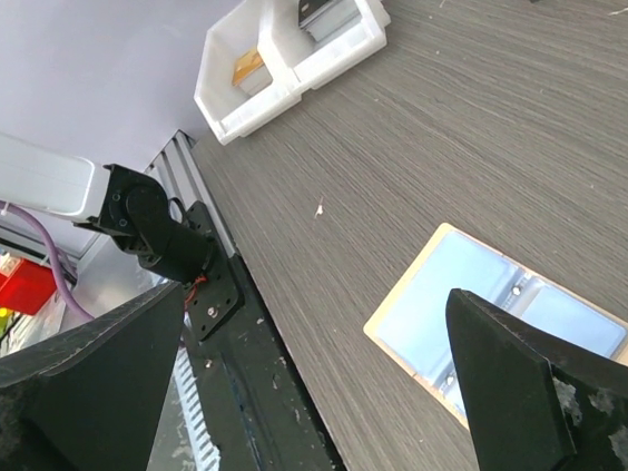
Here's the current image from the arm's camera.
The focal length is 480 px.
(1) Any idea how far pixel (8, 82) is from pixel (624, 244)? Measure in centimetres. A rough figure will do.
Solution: 73 cm
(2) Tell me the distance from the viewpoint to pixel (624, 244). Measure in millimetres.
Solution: 279 mm
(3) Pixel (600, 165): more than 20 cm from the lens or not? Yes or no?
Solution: Yes
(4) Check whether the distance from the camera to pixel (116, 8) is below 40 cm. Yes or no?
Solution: No
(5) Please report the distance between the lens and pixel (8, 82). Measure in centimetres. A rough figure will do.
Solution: 65 cm
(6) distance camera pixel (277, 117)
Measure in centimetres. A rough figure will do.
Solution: 60 cm
